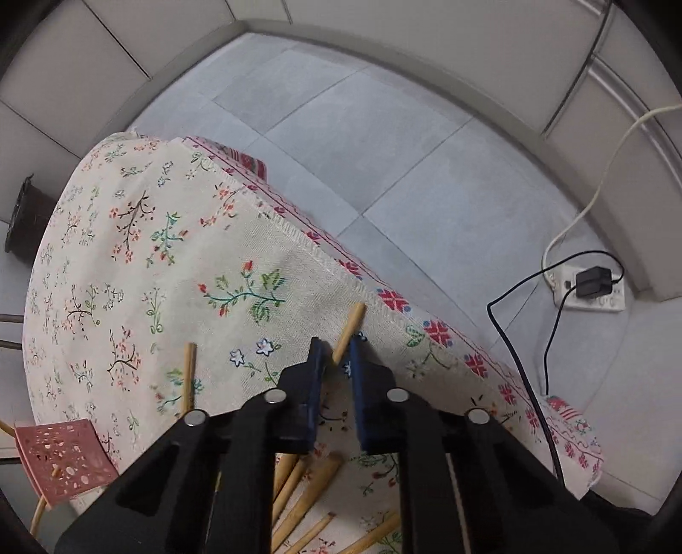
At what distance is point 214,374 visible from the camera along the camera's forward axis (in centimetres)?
13.0

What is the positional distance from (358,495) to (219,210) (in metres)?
0.184

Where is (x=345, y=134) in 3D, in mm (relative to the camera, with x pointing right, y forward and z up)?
(18, 458, 291)

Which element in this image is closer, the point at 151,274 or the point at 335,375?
the point at 335,375

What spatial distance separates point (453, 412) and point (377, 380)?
0.178 feet

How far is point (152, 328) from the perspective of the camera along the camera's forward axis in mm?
142

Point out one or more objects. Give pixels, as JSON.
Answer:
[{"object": "holder", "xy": [65, 456]}]

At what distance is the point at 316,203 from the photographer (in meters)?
0.437

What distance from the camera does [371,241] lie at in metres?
0.409

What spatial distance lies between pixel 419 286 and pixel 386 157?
9.45 inches

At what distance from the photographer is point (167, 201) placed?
16.1 centimetres

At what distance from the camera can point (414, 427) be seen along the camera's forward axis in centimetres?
6.2

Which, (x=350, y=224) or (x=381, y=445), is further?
(x=350, y=224)

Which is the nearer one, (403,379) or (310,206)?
(403,379)

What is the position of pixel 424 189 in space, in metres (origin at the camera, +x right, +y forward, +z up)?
(0.150, 0.411, 0.158)

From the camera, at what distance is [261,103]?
51.9cm

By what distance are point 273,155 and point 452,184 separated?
34.8 cm

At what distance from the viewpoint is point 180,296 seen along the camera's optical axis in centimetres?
14.1
